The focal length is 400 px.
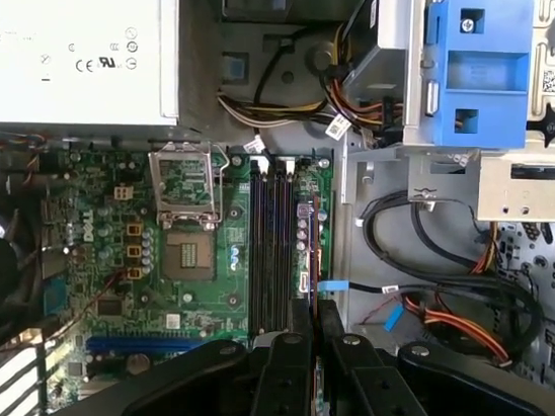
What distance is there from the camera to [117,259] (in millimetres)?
335

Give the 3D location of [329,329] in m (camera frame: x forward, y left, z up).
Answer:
(0.135, -0.018, -0.041)

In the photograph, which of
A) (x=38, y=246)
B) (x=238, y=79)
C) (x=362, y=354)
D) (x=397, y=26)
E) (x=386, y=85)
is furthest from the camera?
(x=238, y=79)

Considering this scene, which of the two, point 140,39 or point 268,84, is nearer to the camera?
point 140,39

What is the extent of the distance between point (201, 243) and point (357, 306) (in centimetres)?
14.9

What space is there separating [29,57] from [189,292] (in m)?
0.21

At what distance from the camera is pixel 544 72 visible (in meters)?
0.18

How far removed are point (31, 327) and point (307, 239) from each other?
22.9cm

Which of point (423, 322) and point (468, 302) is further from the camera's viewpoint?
point (468, 302)

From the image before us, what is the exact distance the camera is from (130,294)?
340mm

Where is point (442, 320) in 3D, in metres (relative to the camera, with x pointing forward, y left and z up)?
(0.279, -0.116, -0.079)

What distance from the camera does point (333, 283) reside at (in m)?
0.32

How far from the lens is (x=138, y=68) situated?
0.18 m

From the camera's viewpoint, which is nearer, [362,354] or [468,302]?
[362,354]

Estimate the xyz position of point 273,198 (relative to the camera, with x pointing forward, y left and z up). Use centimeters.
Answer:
(32.6, 0.3, 0.7)

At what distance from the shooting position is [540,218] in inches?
7.41

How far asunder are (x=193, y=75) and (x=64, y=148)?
0.17 m

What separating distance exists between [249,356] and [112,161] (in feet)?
0.85

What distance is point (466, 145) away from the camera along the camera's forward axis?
176 mm

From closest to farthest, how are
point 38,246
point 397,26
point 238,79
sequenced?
point 397,26
point 38,246
point 238,79

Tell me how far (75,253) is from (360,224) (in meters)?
0.24

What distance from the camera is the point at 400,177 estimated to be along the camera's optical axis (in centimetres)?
34.1

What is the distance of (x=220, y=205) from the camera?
12.89 inches
